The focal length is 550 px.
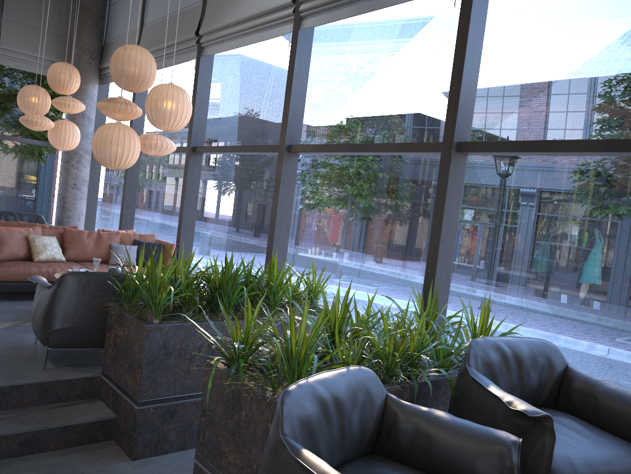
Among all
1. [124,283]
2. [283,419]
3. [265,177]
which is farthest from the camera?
[265,177]

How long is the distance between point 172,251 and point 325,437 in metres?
5.36

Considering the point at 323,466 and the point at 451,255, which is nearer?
the point at 323,466

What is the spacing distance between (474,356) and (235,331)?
131cm

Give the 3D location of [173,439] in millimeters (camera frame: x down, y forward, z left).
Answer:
(1382, 3741, 972)

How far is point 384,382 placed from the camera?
9.47 feet

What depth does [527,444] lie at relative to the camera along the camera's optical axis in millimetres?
2422

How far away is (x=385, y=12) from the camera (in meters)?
4.88

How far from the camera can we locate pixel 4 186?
1704 cm

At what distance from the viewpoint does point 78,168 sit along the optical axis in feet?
32.0

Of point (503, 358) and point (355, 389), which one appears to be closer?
point (355, 389)

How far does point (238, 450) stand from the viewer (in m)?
2.64

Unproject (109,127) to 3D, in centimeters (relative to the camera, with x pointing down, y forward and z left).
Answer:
(-108, 537, 203)

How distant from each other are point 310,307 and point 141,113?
295 cm

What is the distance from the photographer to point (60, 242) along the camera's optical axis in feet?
22.6

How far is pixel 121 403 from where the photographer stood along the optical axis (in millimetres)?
3755

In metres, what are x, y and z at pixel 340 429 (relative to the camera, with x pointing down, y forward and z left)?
(0.79, 2.24, -0.10)

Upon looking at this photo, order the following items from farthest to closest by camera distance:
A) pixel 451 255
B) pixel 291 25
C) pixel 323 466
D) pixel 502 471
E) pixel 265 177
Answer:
pixel 265 177, pixel 291 25, pixel 451 255, pixel 502 471, pixel 323 466

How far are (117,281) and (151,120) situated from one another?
196 cm

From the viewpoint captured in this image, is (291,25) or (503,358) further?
(291,25)

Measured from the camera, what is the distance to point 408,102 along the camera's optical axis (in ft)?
15.1

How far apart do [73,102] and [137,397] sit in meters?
5.84

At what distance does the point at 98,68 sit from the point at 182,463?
824 cm
